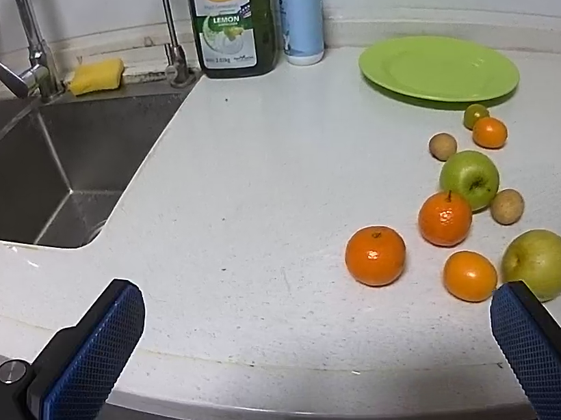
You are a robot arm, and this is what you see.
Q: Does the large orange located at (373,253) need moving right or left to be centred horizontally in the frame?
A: Left
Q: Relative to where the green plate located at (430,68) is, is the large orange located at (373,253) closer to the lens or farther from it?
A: Closer
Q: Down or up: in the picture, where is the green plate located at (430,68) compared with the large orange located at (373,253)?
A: Up
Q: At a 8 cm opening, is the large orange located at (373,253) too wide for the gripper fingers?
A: Nope
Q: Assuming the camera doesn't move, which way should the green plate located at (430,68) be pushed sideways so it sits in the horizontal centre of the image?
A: Left
